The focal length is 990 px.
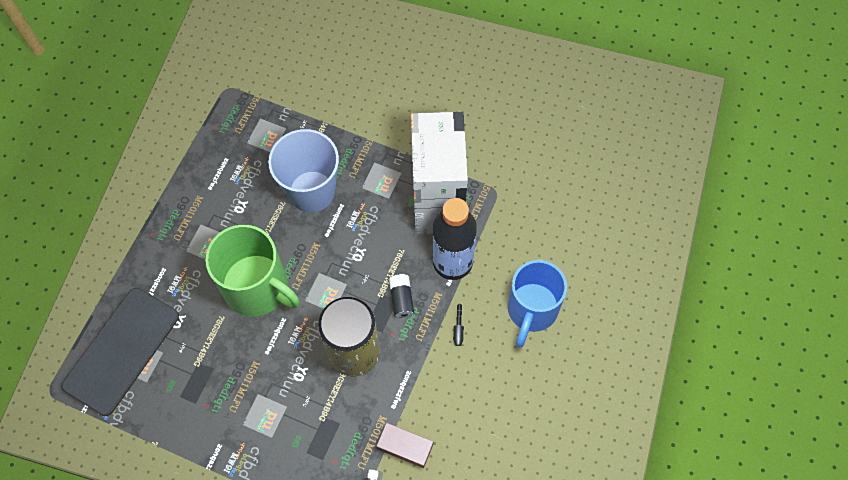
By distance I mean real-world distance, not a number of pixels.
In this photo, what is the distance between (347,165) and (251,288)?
0.257 metres

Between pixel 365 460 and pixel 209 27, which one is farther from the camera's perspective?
pixel 209 27

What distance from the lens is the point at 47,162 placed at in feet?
7.138

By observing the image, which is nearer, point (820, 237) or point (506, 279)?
point (506, 279)

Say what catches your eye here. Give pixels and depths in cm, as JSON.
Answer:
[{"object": "block", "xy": [405, 445], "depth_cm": 118.6}, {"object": "battery", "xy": [401, 296], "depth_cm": 125.2}]

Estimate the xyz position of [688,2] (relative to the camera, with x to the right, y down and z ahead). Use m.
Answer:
(0.623, -0.560, 2.323)

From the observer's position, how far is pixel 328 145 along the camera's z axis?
1.271 meters

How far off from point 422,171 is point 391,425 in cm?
31.0

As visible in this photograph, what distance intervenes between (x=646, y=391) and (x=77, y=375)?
71.2cm

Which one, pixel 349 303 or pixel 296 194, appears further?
pixel 296 194

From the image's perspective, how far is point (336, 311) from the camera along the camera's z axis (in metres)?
1.144

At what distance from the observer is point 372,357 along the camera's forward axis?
3.946 ft

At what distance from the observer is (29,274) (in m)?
2.075

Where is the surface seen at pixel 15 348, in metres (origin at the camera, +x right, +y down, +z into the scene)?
(-0.835, 0.222, 2.014)

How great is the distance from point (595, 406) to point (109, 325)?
0.624m

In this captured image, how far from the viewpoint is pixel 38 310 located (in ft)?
6.708

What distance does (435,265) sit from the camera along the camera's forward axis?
127.6 cm

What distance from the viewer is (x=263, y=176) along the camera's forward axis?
1.347 m
